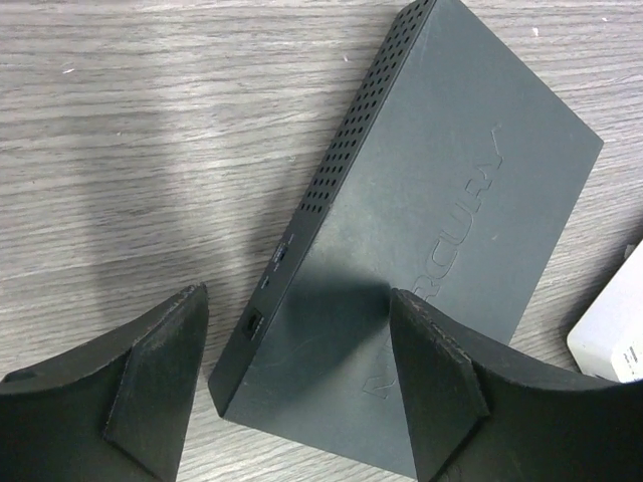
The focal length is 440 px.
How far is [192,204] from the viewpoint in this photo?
14.4 centimetres

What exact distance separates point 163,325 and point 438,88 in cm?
11.4

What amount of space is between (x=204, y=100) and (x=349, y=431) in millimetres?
124

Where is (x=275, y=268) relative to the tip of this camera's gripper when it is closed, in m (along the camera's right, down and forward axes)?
(-0.007, -0.009, 0.000)

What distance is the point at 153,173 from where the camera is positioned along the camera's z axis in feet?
0.453

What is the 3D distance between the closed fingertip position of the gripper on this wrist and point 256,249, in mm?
23

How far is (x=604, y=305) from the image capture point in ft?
0.714

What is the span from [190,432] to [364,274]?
0.280 ft

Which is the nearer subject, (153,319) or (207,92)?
(153,319)

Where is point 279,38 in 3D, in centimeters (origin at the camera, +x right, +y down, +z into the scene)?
(-1.4, -7.0, 14.9)

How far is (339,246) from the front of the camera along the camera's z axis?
139 millimetres

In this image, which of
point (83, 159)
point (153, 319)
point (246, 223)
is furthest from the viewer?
point (246, 223)

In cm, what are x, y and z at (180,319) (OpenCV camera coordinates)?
(-3.8, 2.1, 11.5)

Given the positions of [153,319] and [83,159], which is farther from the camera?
[83,159]

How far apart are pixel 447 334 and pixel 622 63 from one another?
0.666 ft

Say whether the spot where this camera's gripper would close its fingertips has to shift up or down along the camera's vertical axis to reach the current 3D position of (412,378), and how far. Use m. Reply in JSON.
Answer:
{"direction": "down", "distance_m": 0.018}

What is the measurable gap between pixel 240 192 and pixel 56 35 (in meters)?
0.071

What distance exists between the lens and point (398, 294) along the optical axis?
13.5 cm

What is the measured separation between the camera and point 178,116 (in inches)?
5.47

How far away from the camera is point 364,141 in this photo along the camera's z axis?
0.456 ft

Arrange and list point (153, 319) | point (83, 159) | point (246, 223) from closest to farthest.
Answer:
1. point (153, 319)
2. point (83, 159)
3. point (246, 223)

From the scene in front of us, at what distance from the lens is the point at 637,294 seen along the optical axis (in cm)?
21.6

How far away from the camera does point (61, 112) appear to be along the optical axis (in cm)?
12.5

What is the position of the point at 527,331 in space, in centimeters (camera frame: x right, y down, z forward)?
(10.2, 4.5, 21.7)

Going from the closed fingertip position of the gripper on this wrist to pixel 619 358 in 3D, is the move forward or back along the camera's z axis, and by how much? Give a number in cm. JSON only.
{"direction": "forward", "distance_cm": 5.6}

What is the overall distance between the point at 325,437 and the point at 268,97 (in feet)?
0.390
